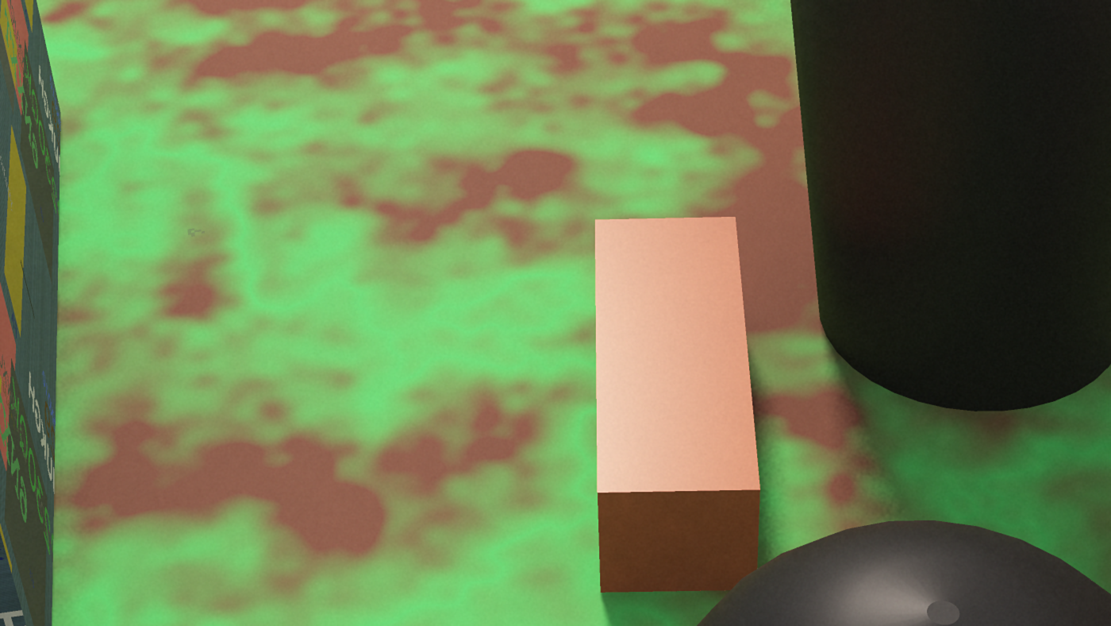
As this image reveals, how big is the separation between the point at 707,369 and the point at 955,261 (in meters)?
0.041

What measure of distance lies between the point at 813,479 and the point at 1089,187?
0.207 feet

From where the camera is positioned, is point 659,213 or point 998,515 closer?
point 998,515

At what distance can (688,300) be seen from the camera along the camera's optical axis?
0.345m

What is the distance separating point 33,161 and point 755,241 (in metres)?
0.127

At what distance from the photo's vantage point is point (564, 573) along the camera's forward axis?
0.329 meters

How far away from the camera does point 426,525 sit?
33.8 centimetres

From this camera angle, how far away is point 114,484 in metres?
0.347

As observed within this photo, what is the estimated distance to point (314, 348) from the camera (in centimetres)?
37.2

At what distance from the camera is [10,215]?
33.7 centimetres

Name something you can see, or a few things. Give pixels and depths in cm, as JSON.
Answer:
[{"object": "block", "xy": [673, 407], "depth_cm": 32.6}]

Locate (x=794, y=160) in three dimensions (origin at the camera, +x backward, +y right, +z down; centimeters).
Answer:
(-40.9, 4.5, -2.9)

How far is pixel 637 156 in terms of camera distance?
41.2 centimetres

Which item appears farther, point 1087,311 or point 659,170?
point 659,170

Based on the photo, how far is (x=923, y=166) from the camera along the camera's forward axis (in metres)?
0.320

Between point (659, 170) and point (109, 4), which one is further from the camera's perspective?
point (109, 4)

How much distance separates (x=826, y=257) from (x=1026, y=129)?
0.173ft

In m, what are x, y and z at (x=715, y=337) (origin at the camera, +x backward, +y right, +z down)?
(-0.338, 0.025, 0.004)
